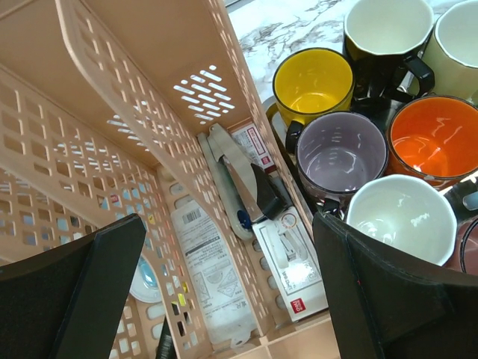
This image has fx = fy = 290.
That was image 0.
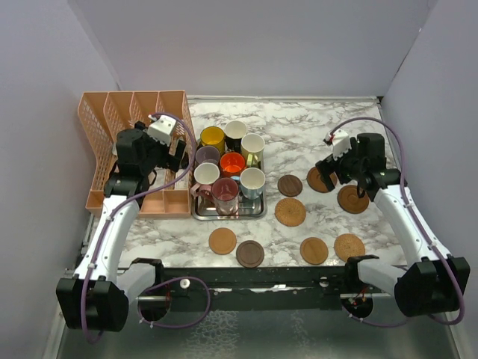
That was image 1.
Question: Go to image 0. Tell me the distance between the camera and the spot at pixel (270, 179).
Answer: 344 mm

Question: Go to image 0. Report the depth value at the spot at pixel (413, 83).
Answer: 299 mm

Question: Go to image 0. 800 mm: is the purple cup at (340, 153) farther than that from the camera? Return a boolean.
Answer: false

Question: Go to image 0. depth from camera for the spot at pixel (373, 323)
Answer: 83 mm

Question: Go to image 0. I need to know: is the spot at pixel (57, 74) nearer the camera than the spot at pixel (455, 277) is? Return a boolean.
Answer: false

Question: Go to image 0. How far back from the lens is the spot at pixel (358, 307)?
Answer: 94 mm

